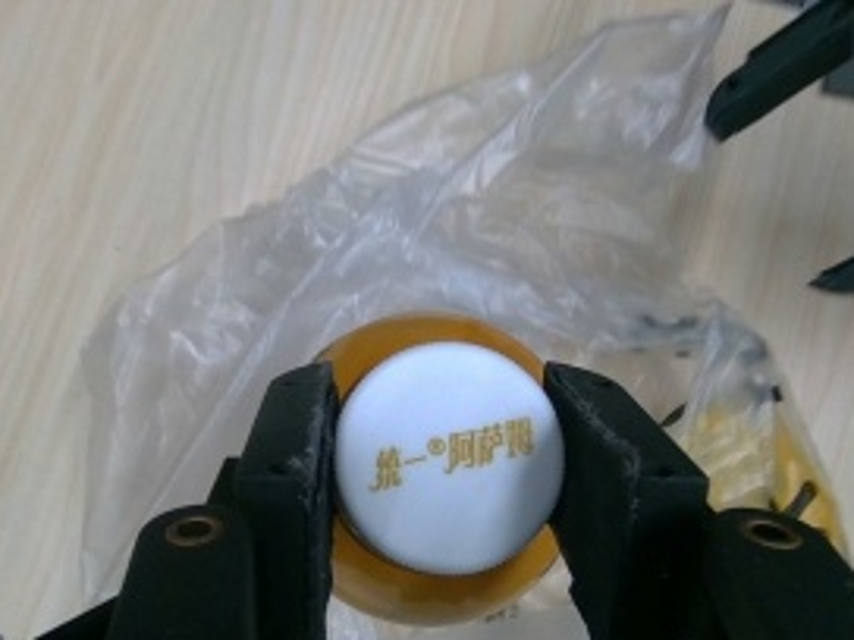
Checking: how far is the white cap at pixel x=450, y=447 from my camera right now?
87 mm.

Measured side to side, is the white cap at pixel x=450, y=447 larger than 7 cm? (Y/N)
N.

